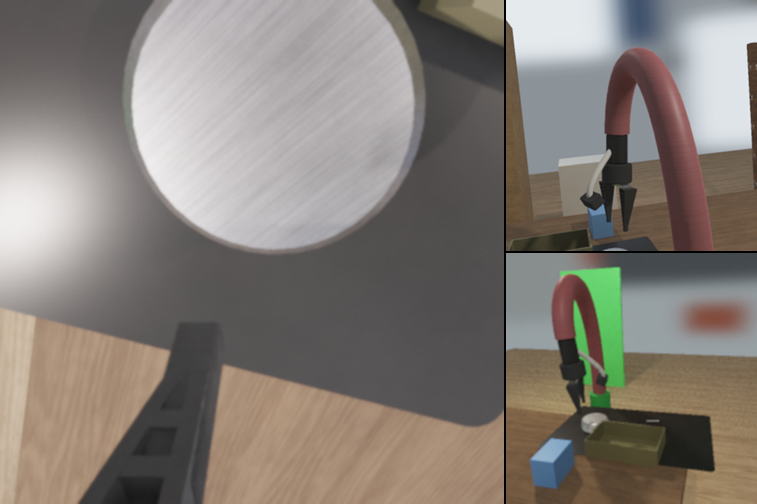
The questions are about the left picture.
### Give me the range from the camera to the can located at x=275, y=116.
About 119 millimetres.

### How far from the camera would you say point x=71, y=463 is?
About 259 millimetres.

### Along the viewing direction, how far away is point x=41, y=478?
About 268 millimetres.

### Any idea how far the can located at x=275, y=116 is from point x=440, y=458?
About 211 millimetres.

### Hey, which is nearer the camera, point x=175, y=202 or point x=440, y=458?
Point x=175, y=202.

